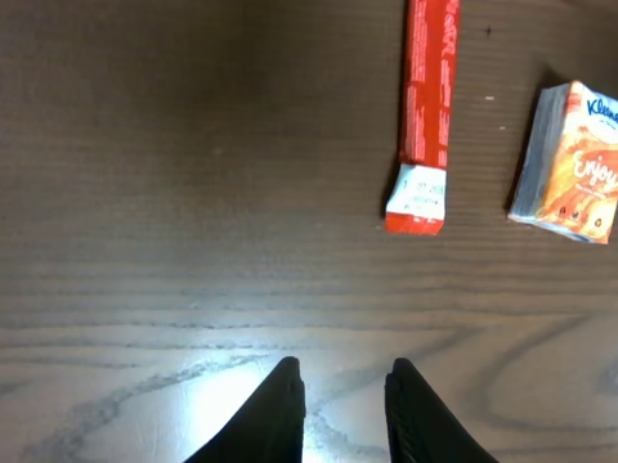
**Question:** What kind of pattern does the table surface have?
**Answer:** It has a wood grain pattern, with streaks and wavy lines running mostly from side to side.

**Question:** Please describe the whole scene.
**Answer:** Two black gripper fingers reach in from the bottom over a dark wooden table. Toward the top right lie a long, thin red packet with a whitish patch near its lower end and a small orange and white Kleenex pack, which is partly cut off by the right edge. The left side of the table is empty.

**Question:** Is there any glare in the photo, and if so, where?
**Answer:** Yes, a bright patch of light reflects off the table near the bottom, just left of the middle.

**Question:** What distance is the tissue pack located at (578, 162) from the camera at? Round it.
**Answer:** about 8 in

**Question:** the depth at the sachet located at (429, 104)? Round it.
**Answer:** about 8 in

